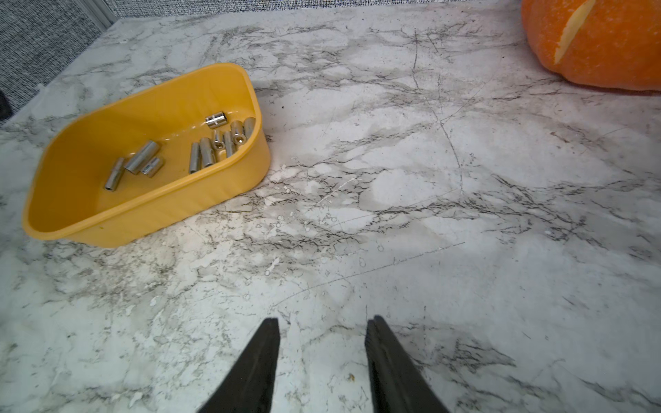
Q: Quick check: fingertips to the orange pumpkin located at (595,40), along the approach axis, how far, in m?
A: 0.191 metres
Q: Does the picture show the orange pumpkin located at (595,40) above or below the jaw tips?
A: above
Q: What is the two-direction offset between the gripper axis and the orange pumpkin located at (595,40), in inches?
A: right by 9.9 inches, then up by 4.5 inches
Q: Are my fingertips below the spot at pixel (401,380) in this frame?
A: no
